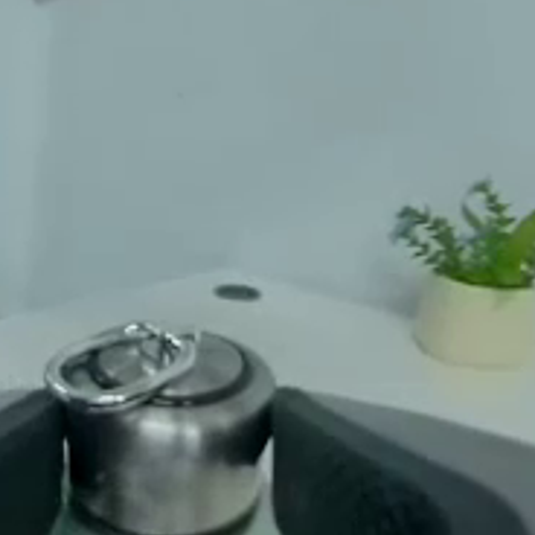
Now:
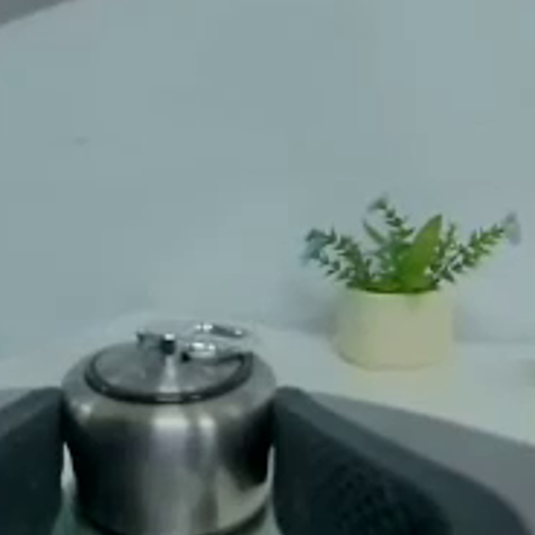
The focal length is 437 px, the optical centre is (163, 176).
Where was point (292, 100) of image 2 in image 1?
[396, 64]
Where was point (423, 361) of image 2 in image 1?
[500, 364]
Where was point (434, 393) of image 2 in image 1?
[504, 401]
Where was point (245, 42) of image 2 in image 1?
out of view
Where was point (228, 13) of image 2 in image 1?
out of view
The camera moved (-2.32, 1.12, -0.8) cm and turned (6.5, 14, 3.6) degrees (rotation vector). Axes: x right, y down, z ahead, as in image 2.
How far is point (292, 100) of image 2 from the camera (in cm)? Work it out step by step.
Match in image 1: (396, 64)
Lens distortion: too large to triangulate
Depth by eye ≈ 58.9 cm
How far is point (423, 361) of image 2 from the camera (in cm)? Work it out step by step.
Match in image 1: (500, 364)
Lens distortion: too large to triangulate
Depth by eye ≈ 39.3 cm
